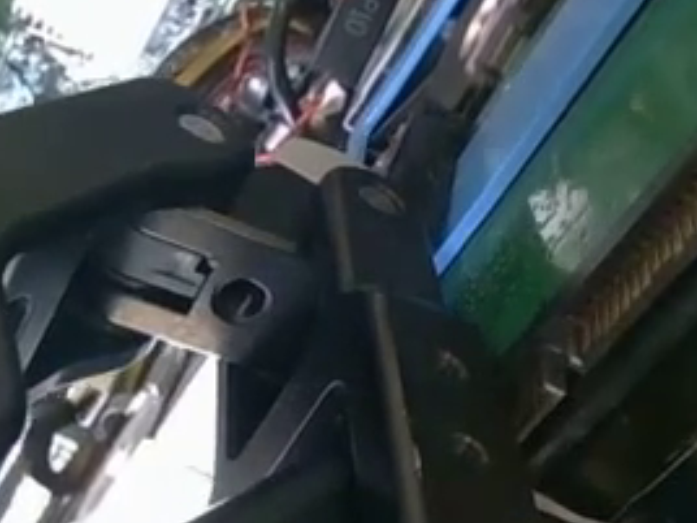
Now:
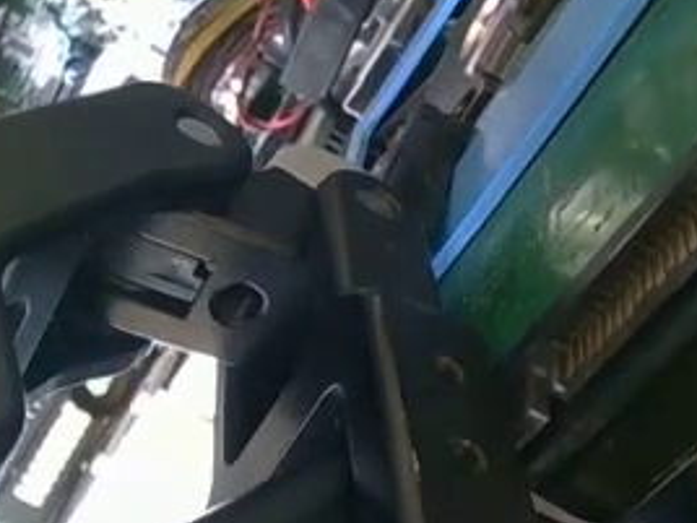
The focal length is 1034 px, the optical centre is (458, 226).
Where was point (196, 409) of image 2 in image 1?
[184, 459]
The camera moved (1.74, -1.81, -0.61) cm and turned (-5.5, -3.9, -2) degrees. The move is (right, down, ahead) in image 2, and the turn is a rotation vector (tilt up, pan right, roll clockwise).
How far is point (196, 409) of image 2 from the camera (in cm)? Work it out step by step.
Match in image 1: (184, 459)
Lens distortion: small
Without the rotation = (184, 459) rotated by (5.5, 3.9, 2) degrees = (256, 346)
Shift in y = 346 - 409 = -63 px
Pixels from centre = 346 - 226 = 120 px
Depth = (focal length * move down - pixels from centre * move ahead) / shift = (1034 * (-1.81) - 120 * (-0.61)) / (-63) = (-1871.54 - (-73.2)) / (-63) = -1798.34 / (-63) = 28.5 cm
